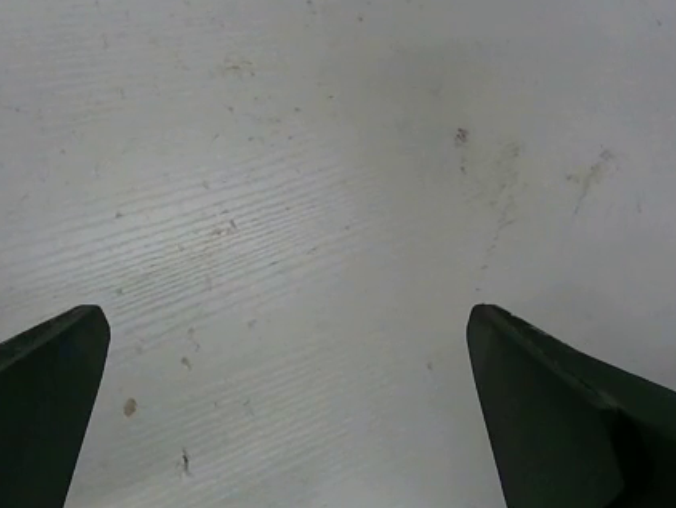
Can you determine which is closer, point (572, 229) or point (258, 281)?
point (258, 281)

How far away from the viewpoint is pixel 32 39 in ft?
0.762

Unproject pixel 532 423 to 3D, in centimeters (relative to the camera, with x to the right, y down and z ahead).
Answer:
(3.4, 3.0, 11.2)

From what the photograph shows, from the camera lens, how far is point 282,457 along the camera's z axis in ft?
0.757

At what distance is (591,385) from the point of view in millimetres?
94

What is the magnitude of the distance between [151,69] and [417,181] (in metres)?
0.128

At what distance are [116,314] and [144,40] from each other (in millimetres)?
115

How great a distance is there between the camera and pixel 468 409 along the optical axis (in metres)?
0.272

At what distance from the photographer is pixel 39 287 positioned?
0.688 feet

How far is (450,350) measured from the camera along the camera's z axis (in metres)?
0.276

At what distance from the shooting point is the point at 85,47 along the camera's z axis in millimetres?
241

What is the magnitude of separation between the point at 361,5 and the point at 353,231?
12.0 centimetres

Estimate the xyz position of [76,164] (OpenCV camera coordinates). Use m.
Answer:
(-0.097, -0.033, 0.227)

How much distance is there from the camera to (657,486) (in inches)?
2.87

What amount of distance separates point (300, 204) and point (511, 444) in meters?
0.160

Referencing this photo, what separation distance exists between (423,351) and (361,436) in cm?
4.7

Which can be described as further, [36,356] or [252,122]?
[252,122]

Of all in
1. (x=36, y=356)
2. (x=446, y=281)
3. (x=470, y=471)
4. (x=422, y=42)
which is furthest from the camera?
(x=422, y=42)

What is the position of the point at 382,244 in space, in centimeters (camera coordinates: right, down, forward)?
(1.9, -0.4, 27.6)

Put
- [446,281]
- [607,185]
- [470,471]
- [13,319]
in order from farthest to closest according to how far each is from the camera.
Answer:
1. [607,185]
2. [446,281]
3. [470,471]
4. [13,319]

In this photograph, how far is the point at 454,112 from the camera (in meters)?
0.316

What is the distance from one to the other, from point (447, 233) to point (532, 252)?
50mm

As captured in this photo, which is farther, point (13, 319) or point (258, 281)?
point (258, 281)
